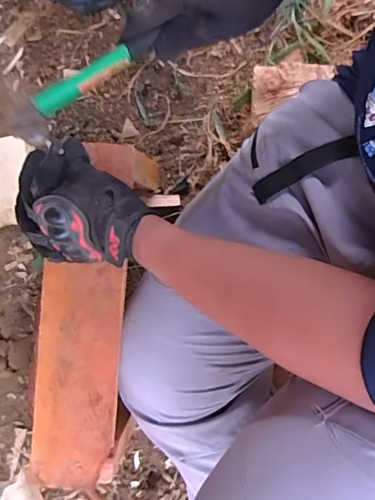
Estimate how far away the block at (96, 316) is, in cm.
52.2
